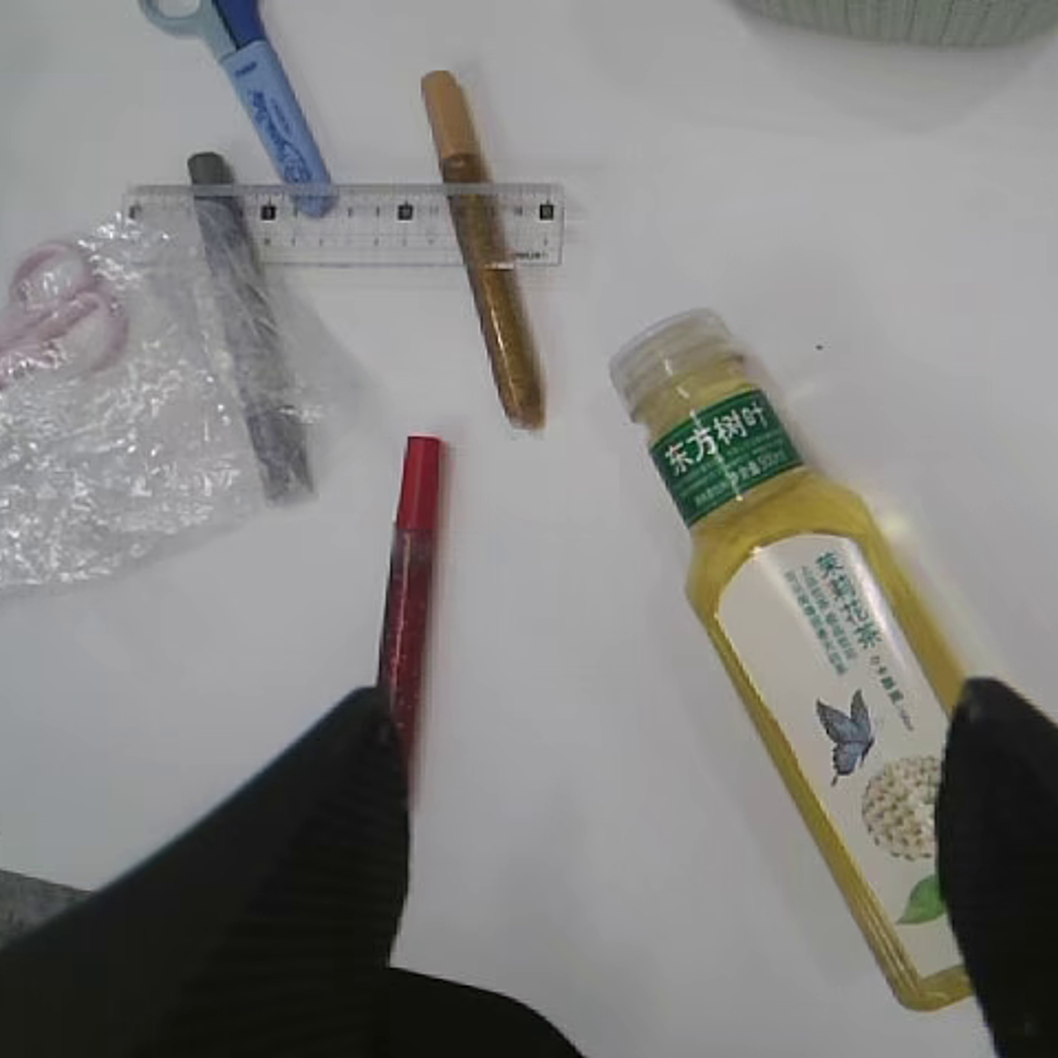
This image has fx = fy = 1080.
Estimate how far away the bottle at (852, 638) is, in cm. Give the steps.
Actual size ≈ 5.6 cm
Endpoints: (742, 696), (920, 603)
Apparent size = √((920 - 742)² + (696 - 603)²) = 201 px
Depth = focal length × actual size / apparent size = 1080 × 5.6 / 201 = 30.1 cm
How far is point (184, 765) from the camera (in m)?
0.384
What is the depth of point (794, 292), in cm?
36.7
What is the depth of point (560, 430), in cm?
37.5
